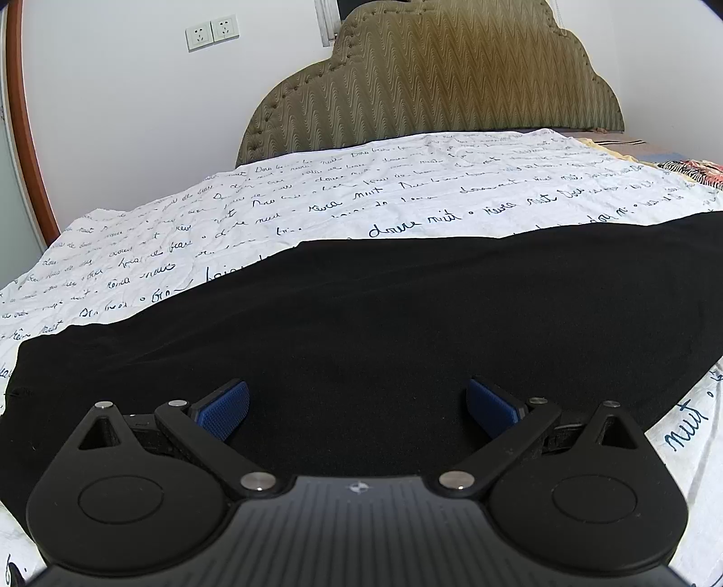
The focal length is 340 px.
* **nearest pick (the spot at pixel 399,249, the olive padded headboard seen at 434,81):** the spot at pixel 399,249
* **range the olive padded headboard seen at 434,81 to the spot at pixel 136,168:** 108.3 centimetres
* **further back: the spot at pixel 553,114 or the spot at pixel 243,152:** the spot at pixel 553,114
* **measured depth of the spot at pixel 396,340:** 17.0 centimetres
* **shallower of the spot at pixel 136,168 and the spot at pixel 367,200:** the spot at pixel 367,200
* **the spot at pixel 299,69 distance from viewpoint:** 91.8 centimetres
